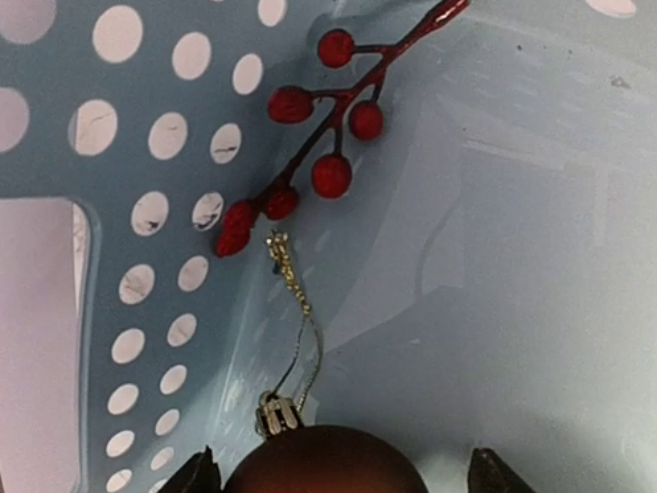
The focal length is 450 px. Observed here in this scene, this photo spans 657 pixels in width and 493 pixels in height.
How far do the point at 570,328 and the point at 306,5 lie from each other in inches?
3.37

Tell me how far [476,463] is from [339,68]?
8.9cm

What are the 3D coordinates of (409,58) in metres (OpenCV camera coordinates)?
(0.017, -0.040, 0.089)

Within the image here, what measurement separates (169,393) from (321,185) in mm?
63

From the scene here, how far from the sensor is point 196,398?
4.40 inches

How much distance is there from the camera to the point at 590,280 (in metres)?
0.078

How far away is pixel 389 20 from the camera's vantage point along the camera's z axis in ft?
0.281

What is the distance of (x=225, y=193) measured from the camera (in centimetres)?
9.0

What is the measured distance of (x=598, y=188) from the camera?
0.076 m

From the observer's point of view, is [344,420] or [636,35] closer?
[636,35]

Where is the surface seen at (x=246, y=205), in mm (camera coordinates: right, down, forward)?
(-18, -9, 94)

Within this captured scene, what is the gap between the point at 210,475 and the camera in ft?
0.287

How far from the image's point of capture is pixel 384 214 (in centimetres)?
9.6

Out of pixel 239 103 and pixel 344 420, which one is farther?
pixel 344 420

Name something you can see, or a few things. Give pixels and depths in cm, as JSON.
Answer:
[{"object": "dark red ball", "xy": [328, 485], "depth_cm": 7.9}]

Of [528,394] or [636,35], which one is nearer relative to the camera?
[636,35]

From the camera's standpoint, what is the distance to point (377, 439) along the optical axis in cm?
9.1

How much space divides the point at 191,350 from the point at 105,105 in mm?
63
